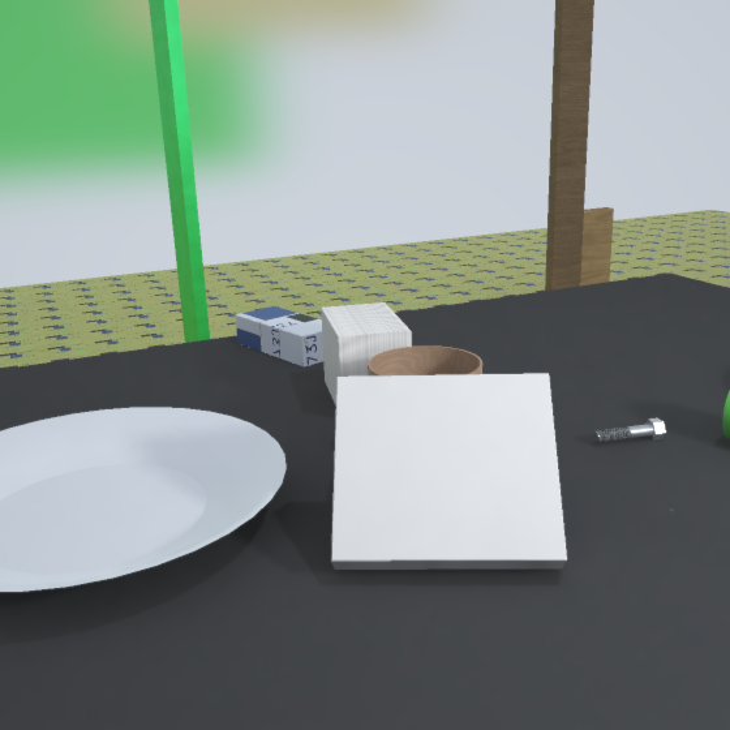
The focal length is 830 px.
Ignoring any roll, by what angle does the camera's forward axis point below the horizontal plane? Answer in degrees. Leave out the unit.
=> 18
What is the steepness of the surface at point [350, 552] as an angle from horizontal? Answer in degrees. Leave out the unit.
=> 45
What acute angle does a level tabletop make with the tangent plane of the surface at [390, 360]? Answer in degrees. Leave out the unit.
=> 89
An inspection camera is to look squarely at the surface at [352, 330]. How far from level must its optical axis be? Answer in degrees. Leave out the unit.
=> 88
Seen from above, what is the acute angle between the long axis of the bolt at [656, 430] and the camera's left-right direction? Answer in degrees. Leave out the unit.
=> 13
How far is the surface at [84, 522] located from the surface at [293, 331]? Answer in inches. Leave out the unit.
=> 12
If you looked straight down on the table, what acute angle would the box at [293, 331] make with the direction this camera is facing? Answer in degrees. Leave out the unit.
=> 40
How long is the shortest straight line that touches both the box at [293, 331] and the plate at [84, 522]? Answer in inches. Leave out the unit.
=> 7
